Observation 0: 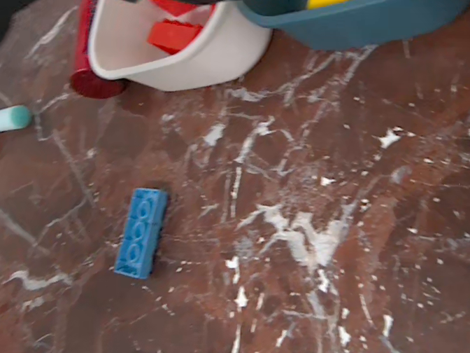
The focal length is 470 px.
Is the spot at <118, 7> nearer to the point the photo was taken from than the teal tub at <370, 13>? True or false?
false
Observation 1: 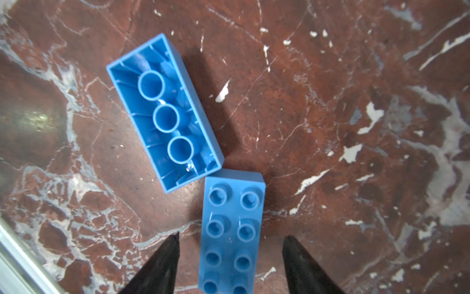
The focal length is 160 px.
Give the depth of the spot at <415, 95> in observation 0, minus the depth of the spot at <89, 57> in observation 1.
17.0cm
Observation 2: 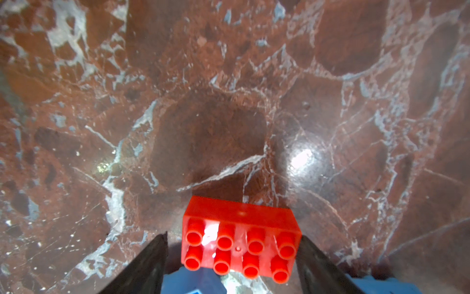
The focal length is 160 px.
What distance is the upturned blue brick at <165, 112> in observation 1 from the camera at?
8.4cm
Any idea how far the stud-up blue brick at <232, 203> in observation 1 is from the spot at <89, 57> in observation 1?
11.9cm
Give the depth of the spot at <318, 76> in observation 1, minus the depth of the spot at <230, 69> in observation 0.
-26.7cm
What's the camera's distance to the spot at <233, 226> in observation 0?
35.4cm
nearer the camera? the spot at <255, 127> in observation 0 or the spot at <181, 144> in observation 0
the spot at <255, 127> in observation 0
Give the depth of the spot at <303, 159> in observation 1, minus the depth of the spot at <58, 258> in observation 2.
-2.7cm
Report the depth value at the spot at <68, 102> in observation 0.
57.1cm
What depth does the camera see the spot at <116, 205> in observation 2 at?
11.1cm
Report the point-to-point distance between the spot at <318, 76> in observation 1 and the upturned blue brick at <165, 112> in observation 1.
8.6cm
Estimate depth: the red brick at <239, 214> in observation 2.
9.3cm
